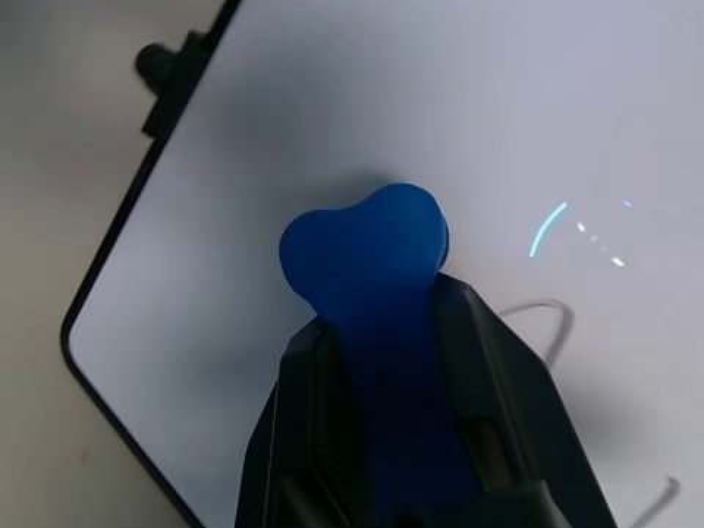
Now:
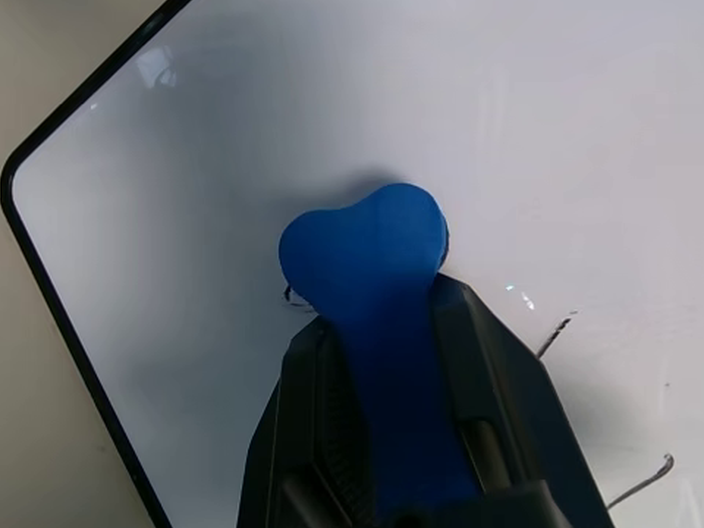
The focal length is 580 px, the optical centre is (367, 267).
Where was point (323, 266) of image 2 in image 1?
moved
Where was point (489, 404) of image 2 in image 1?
on the gripper
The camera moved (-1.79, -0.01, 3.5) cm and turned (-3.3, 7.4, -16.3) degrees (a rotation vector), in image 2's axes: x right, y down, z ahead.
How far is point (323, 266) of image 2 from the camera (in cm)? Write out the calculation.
Match in image 1: it moved, so can't triangulate
Estimated depth ≈ 12.6 cm
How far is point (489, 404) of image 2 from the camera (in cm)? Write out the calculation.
Match in image 1: it moves with the camera, so can't triangulate
Estimated depth ≈ 8.6 cm
